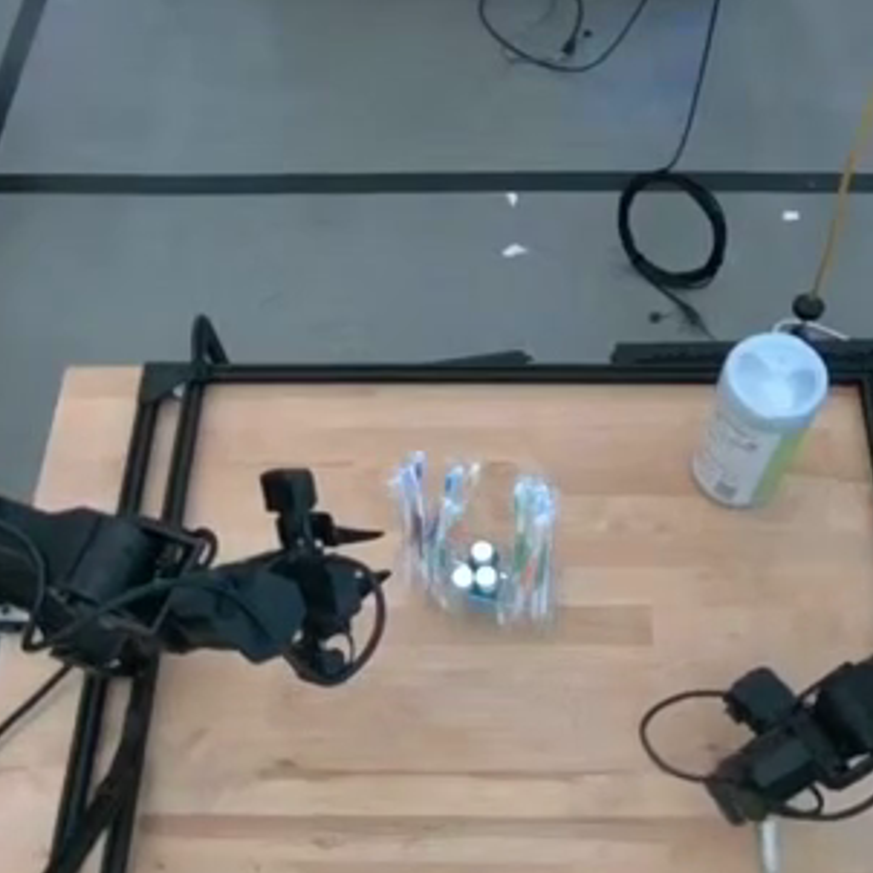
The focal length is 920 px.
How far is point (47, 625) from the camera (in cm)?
88.9
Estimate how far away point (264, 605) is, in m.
0.627
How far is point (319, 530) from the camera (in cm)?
75.4
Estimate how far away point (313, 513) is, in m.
0.730
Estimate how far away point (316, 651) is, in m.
0.751
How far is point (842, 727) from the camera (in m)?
0.749
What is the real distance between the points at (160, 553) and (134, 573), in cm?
2.6
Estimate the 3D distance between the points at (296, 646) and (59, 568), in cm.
20.4
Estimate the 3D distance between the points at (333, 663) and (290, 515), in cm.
12.7
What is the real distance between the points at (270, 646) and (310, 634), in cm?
13.9
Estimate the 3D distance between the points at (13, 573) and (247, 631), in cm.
35.2
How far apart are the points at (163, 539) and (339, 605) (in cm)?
13.5
